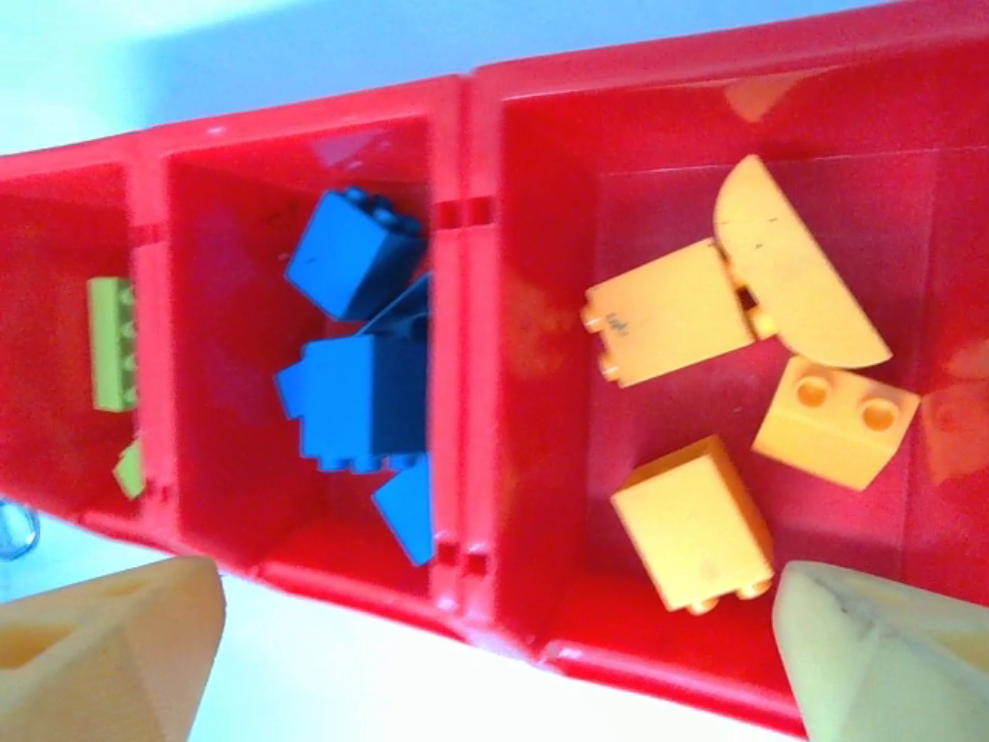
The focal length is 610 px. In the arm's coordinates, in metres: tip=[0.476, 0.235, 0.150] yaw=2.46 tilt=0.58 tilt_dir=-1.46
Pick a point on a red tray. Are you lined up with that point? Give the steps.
Red tray: pixel (553, 173)
Where the gripper would land: (655, 446)
Error right in the image ≈ -0.022 m
Error up in the image ≈ 0.083 m
Image right, in the arm's axes = (cos(yaw), sin(yaw)) = (cos(2.46), sin(2.46)) = (-0.777, 0.630)
Image up, in the arm's axes = (-sin(yaw), cos(yaw)) = (-0.630, -0.777)
Move = error right × image right + error up × image up = -0.022 × (-0.777, 0.630) + 0.083 × (-0.630, -0.777) = (-0.035, -0.078) m
Goal = tip + move = (0.476, 0.235) + (-0.035, -0.078) = (0.441, 0.157) m
Length of the move = √((-0.035)² + (-0.078)²) = 0.085 m
Lined up (within 0.02 m)? 0.085 ≥ 0.02, so no
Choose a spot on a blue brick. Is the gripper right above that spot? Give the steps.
Blue brick: pixel (359, 254)
Where the gripper would land: (655, 446)
Error right in the image ≈ -0.100 m
Error up in the image ≈ 0.066 m
Image right, in the arm's axes = (cos(yaw), sin(yaw)) = (cos(2.46), sin(2.46)) = (-0.777, 0.630)
Image up, in the arm's axes = (-sin(yaw), cos(yaw)) = (-0.630, -0.777)
Move = error right × image right + error up × image up = -0.100 × (-0.777, 0.630) + 0.066 × (-0.630, -0.777) = (0.036, -0.114) m
Goal = tip + move = (0.476, 0.235) + (0.036, -0.114) = (0.512, 0.121) m
Length of the move = √(0.036² + (-0.114)²) = 0.120 m
Lined up (within 0.02 m)? 0.120 ≥ 0.02, so no
